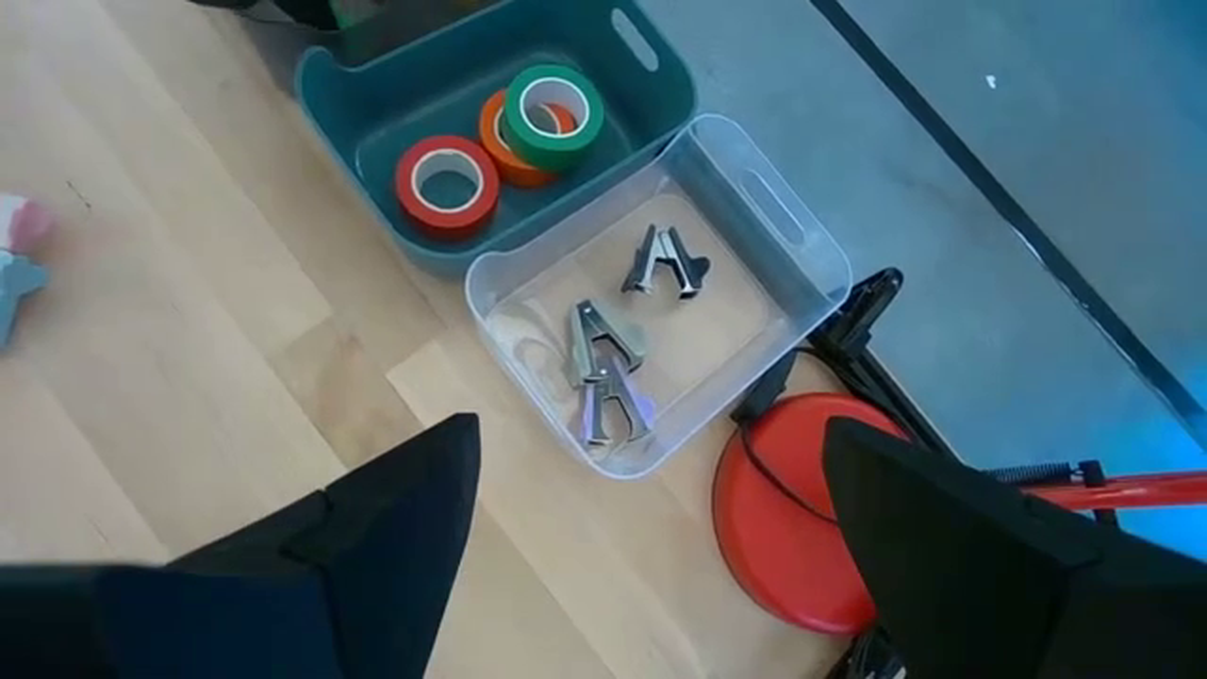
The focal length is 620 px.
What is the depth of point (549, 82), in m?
0.382
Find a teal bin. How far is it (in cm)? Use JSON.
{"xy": [396, 100], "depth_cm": 39.0}
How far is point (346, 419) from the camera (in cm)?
35.3
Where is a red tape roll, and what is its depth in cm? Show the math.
Pixel: (442, 153)
Endpoints: (446, 136), (446, 240)
Size in the image = 240 − 136 = 104 px
Actual size ≈ 6.6 cm
Depth = focal length × actual size / size in the image = 620 × 6.6 / 104 = 39.3 cm
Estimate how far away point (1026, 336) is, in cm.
149.4
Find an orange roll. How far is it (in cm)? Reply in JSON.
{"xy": [521, 176], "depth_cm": 39.8}
